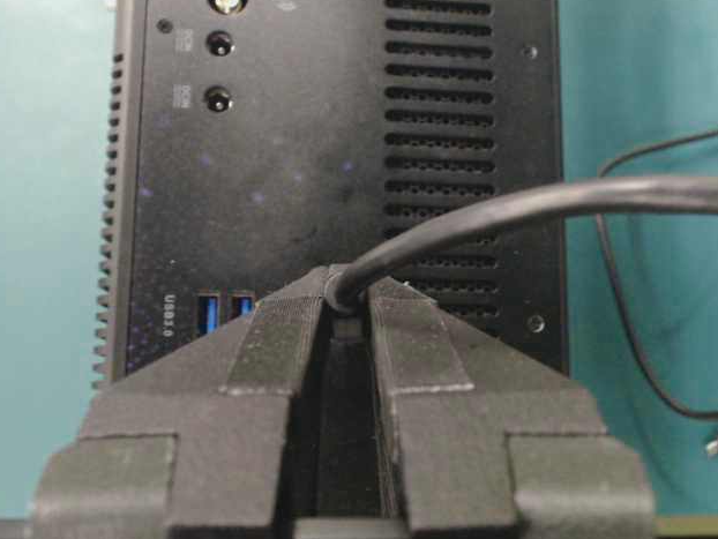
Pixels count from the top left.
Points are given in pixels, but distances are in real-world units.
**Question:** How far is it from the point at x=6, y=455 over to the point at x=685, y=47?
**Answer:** 345 millimetres or so.

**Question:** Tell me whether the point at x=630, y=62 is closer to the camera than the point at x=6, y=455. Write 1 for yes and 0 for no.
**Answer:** 0

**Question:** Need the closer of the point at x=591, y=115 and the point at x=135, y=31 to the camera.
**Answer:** The point at x=135, y=31 is nearer.

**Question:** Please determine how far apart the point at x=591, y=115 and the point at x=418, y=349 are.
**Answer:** About 275 millimetres.

